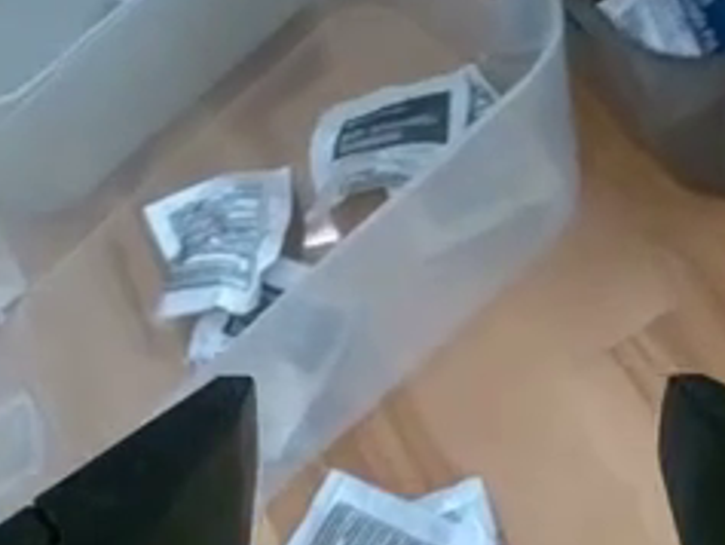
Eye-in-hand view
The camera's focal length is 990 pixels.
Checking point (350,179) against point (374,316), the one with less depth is point (374,316).
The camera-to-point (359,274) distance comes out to two hundred twenty-eight millimetres.
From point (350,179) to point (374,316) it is sixty-four millimetres.
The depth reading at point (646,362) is two hundred sixty-two millimetres.
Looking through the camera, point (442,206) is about two hundred thirty-two millimetres away.
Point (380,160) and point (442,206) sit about sixty-eight millimetres from each other.
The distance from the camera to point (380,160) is two hundred ninety-seven millimetres.
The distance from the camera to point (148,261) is three hundred thirty-five millimetres.
